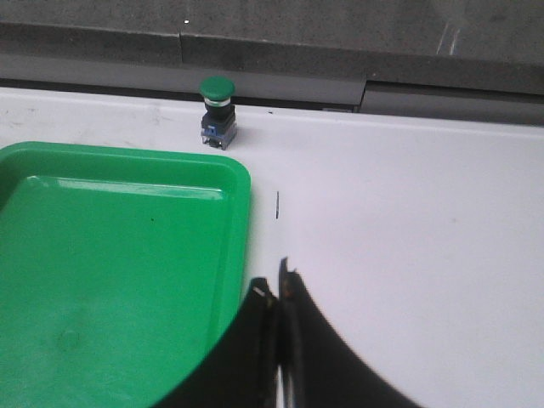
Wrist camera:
Input: Forward distance along the gripper's axis, fingertips to the green button? Reply in plain English.
Output: The remaining forward travel before the fingers are even with the green button is 0.353 metres.
Input: If I want the fingers aimed exactly at the green button, how do I shift them without going forward? Reply in plain English.
Output: To aim the arm at the green button, jog it 0.061 metres left and 0.020 metres up.
Input: What about the green tray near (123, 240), within 0.4 metres of the jaw tips? True or false?
Output: True
